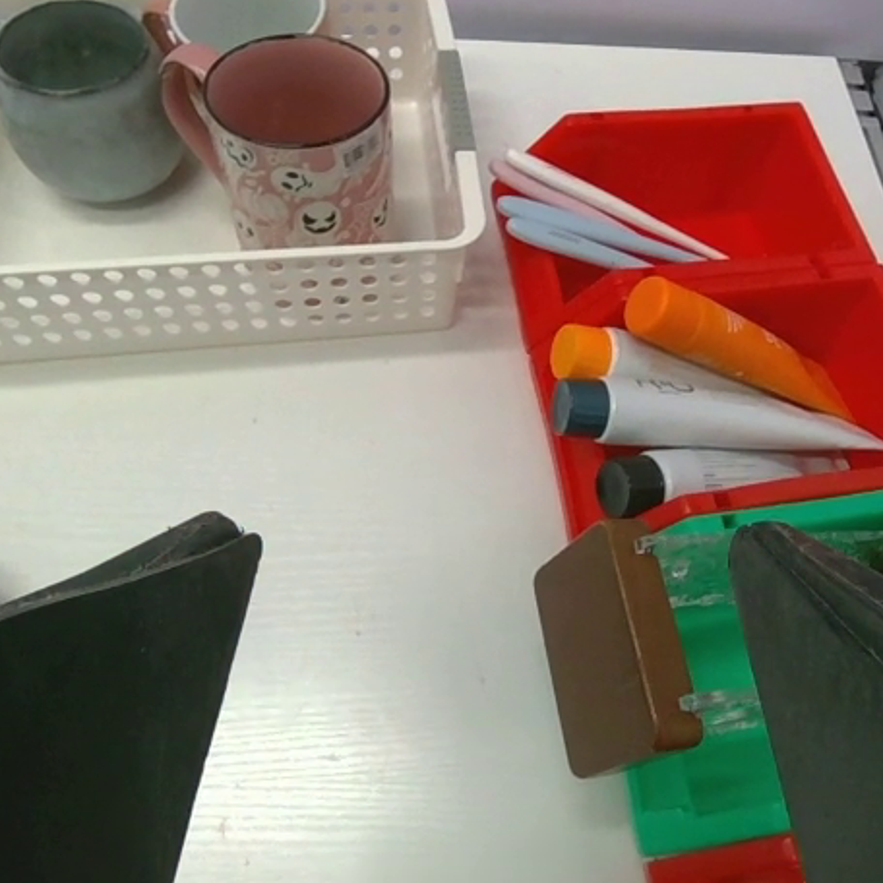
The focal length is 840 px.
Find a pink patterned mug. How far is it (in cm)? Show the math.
Position in the image: (285, 126)
Opposite edges: (276, 37), (276, 246)
Apparent size = 246 − 37 = 209 px
Actual size ≈ 10.2 cm
Depth = focal length × actual size / apparent size = 840 × 10.2 / 209 = 41.0 cm
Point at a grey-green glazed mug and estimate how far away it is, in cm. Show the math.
Position in the image: (62, 72)
Opposite edges: (8, 137), (150, 40)
Apparent size = √((150 − 8)² + (137 − 40)²) = 172 px
Actual size ≈ 9.3 cm
Depth = focal length × actual size / apparent size = 840 × 9.3 / 172 = 45.4 cm
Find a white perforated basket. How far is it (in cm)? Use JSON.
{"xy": [24, 275], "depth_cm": 37.6}
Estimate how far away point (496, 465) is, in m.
0.438
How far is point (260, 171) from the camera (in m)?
0.380
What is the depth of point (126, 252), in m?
0.481
